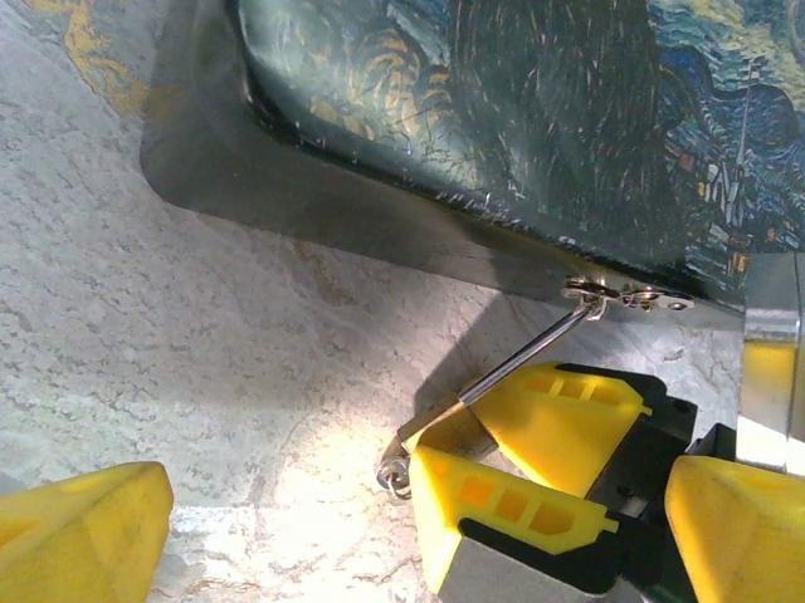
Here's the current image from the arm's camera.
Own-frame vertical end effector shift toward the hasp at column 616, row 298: up
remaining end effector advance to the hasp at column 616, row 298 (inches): 2
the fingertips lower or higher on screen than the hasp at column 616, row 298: lower
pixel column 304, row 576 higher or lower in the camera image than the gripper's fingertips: lower
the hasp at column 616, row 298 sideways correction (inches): 2 to the right
